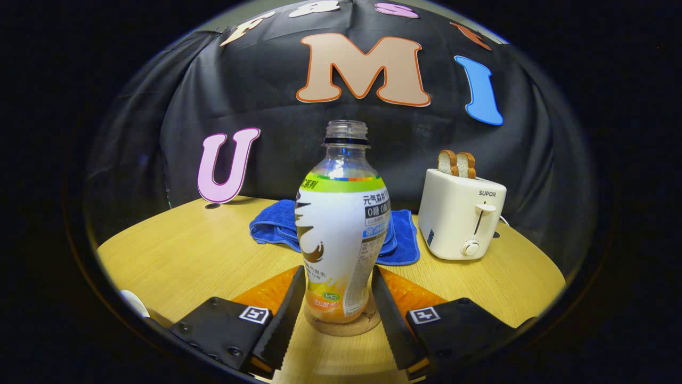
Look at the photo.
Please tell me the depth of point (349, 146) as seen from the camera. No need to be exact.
9 centimeters
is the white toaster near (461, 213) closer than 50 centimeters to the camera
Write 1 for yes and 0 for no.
1
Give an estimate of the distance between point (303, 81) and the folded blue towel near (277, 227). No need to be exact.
45 centimeters
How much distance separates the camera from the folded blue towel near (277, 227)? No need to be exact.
31 centimeters
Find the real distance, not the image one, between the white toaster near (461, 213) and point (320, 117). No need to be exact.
42 centimeters
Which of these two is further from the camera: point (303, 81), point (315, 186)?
point (303, 81)
